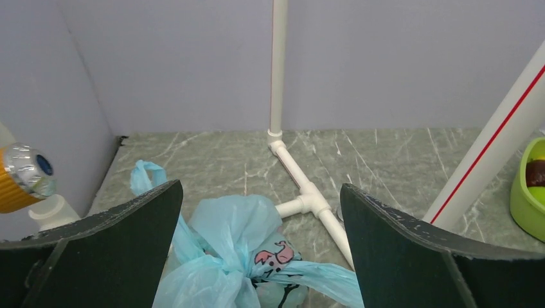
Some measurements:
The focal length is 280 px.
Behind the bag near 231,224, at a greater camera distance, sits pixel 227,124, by 36.6 centimetres.
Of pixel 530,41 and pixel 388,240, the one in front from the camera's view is pixel 388,240.
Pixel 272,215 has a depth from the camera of 37.9 centimetres.
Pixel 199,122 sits 67.8 centimetres from the camera.
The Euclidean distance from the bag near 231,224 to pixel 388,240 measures 25.6 centimetres.
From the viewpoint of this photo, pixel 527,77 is 17.0 centimetres away.
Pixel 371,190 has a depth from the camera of 57.5 centimetres.
